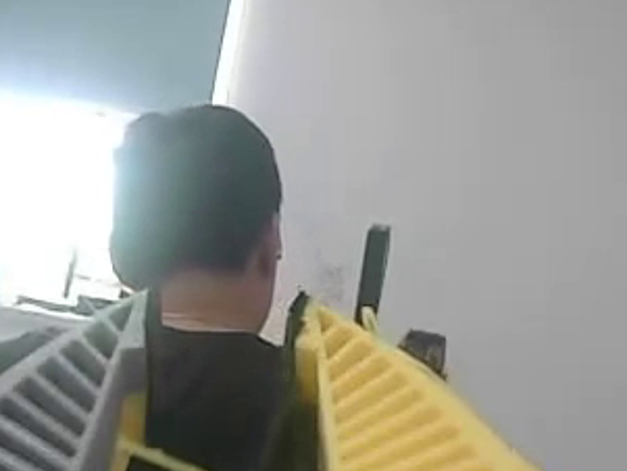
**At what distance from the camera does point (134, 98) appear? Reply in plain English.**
The camera is 202cm from point (134, 98).

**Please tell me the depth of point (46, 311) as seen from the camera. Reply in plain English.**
Maybe 206cm.

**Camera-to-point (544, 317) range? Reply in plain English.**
Point (544, 317) sits about 177cm away.

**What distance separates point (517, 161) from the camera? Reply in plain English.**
I'd say 182cm.

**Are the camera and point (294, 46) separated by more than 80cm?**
yes

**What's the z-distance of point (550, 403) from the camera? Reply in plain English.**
About 175cm.

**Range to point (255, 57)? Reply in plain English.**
About 195cm.

